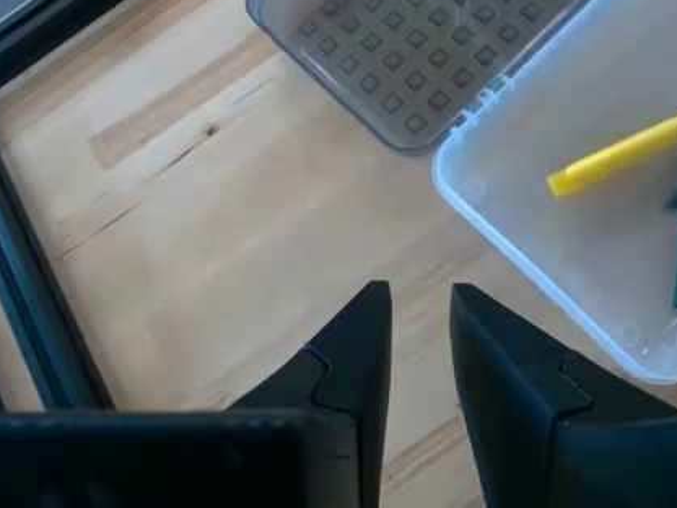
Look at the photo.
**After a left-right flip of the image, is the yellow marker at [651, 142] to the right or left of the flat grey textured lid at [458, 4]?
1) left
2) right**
1)

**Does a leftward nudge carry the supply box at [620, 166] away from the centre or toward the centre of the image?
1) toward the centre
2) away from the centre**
1)

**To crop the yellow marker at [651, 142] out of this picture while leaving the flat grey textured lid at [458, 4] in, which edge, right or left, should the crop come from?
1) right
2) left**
1)

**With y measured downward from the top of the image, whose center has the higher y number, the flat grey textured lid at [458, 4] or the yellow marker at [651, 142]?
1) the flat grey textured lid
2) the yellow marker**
2)

